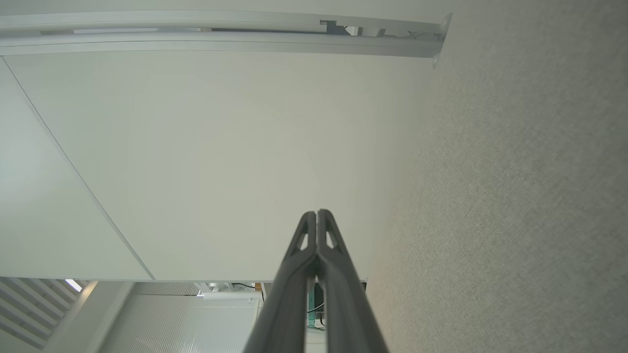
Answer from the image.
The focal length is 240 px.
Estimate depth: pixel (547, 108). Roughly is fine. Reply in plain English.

I'd estimate 0.15 m.

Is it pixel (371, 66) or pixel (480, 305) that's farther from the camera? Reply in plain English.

My answer is pixel (371, 66).

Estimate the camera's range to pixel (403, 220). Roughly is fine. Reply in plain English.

Estimated at 0.37 m.

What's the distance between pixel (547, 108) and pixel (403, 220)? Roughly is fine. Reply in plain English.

The distance is about 0.25 m.

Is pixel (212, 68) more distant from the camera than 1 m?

nope

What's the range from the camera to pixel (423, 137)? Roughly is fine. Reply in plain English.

Maybe 0.34 m.

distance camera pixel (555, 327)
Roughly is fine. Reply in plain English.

I'd estimate 0.13 m.

